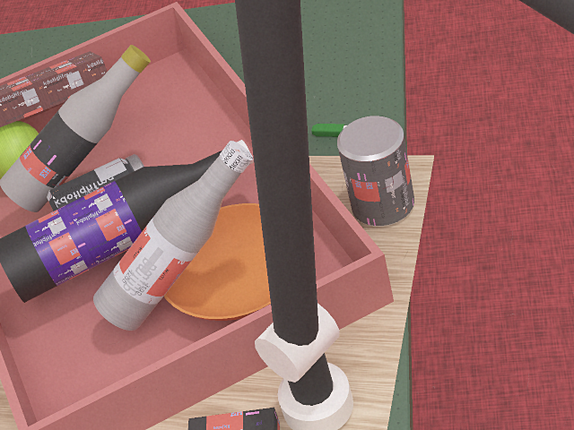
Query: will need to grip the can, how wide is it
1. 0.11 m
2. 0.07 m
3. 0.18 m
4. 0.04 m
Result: 2.
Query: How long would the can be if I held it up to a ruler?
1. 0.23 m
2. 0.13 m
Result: 2.
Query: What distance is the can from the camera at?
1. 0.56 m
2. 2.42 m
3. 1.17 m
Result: 3.
